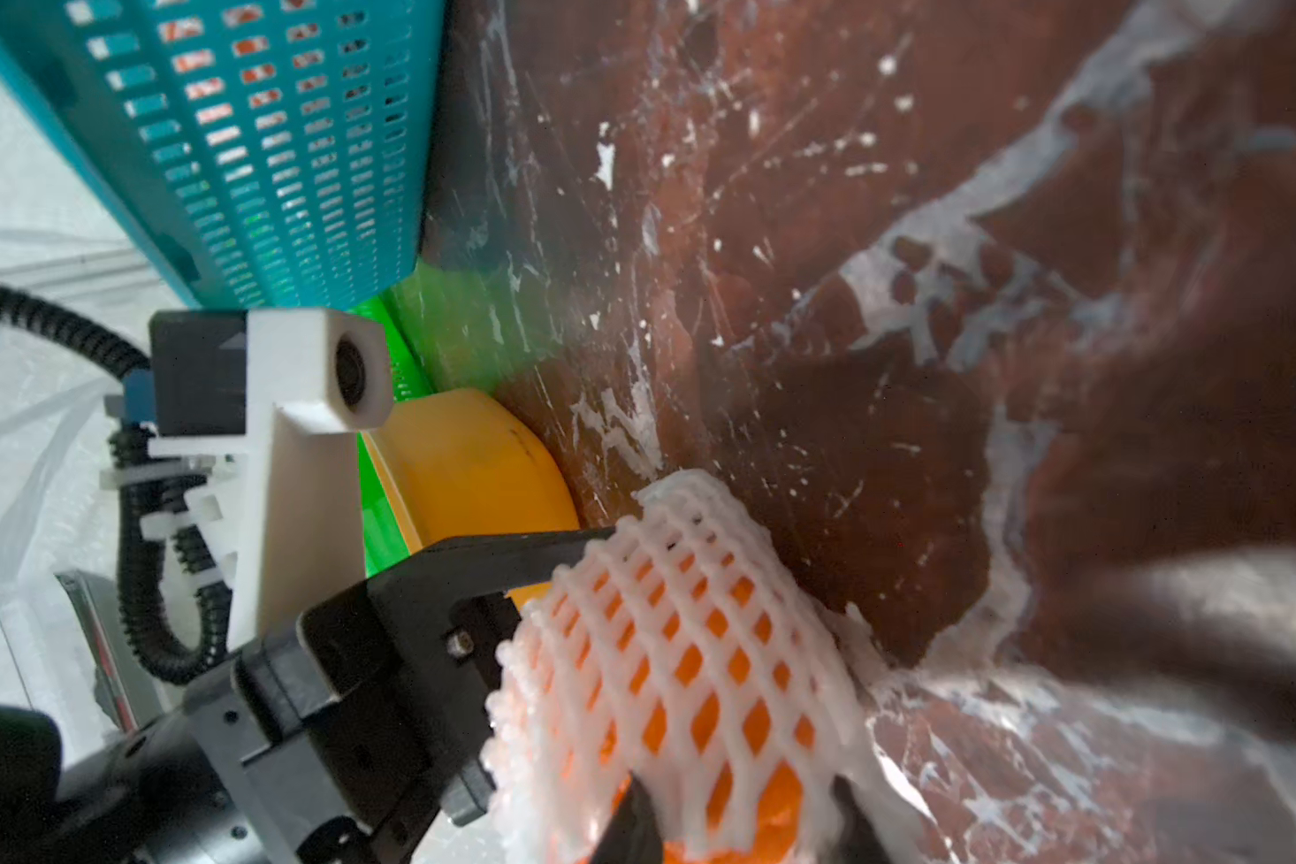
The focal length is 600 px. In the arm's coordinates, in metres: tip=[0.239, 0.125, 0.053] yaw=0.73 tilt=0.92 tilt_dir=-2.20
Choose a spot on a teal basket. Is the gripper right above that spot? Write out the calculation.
Teal basket: pixel (219, 62)
Going straight down, the gripper lands at: (737, 798)
Error right in the picture ≈ -0.190 m
Error up in the picture ≈ 0.083 m
Picture right, in the arm's axes = (cos(yaw), sin(yaw)) = (cos(0.73), sin(0.73)) = (0.745, 0.667)
Picture up, in the arm's axes = (-sin(yaw), cos(yaw)) = (-0.667, 0.745)
Move = error right × picture right + error up × picture up = -0.190 × (0.745, 0.667) + 0.083 × (-0.667, 0.745) = (-0.197, -0.065) m
New position = tip + move = (0.239, 0.125) + (-0.197, -0.065) = (0.042, 0.060) m
Distance to move = √((-0.197)² + (-0.065)²) = 0.207 m
Lined up (within 0.02 m)? 0.207 ≥ 0.02, so no
